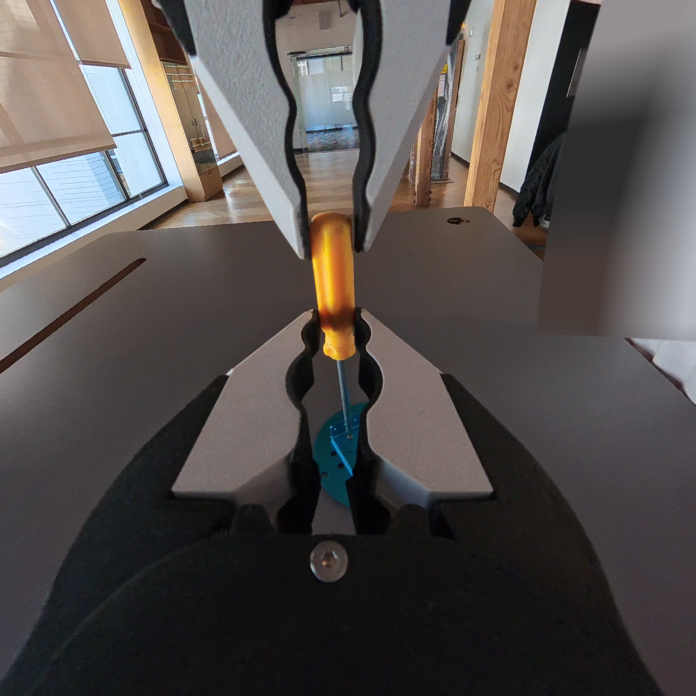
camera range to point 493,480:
0.07 meters.
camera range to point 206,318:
0.35 meters.
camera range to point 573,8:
3.18 meters.
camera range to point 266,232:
0.57 meters.
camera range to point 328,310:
0.13 meters.
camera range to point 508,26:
1.72 meters.
